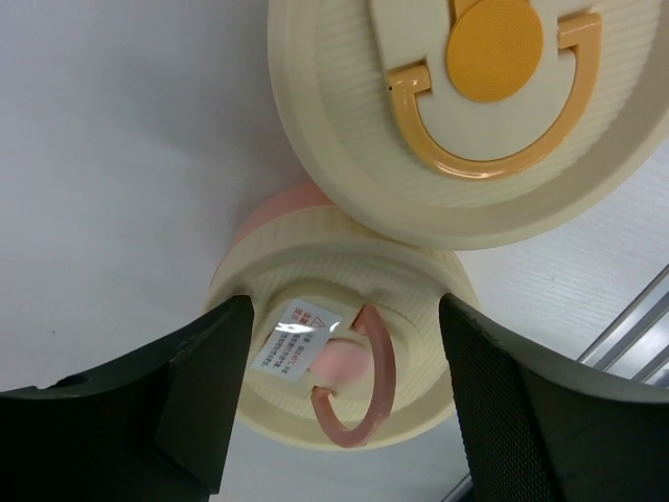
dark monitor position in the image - Not in the image.
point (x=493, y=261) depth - 8.3 in.
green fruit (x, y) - Can't see any green fruit.
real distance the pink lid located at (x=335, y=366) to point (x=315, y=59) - 4.3 in.
